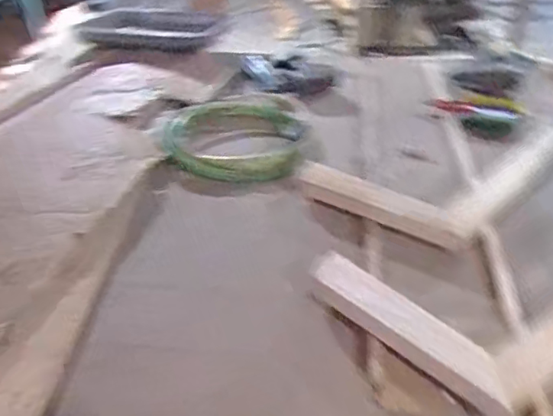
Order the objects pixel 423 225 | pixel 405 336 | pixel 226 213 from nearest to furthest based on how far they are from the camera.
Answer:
1. pixel 405 336
2. pixel 423 225
3. pixel 226 213

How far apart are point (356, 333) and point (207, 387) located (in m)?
0.21

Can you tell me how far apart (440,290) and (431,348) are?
0.486 ft

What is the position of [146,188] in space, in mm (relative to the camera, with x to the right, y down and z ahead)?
(-236, -35, 1050)

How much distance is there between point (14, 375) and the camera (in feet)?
2.22

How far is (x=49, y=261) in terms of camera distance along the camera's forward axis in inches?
33.65

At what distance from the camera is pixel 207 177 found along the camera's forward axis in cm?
110.6

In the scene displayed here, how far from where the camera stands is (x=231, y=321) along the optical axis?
75.7 cm

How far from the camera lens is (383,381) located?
0.68m

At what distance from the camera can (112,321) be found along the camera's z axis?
79.9cm

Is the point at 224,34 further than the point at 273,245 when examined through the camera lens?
Yes

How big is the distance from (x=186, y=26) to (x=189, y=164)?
679 mm

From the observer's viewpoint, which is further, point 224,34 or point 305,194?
point 224,34

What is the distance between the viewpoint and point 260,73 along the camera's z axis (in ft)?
4.79

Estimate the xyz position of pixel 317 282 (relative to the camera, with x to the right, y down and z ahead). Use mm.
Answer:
(56, 102, 797)

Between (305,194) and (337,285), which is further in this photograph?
(305,194)

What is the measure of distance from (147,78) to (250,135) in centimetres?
30.4

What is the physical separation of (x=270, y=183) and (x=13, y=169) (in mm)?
473

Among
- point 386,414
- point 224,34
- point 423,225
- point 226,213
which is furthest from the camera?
point 224,34

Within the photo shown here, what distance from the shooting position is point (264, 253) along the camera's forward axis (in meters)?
1.01

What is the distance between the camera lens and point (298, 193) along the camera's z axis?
1.01m

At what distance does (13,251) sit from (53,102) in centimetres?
53.2

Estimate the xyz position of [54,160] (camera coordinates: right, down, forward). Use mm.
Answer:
(-421, -89, 1099)
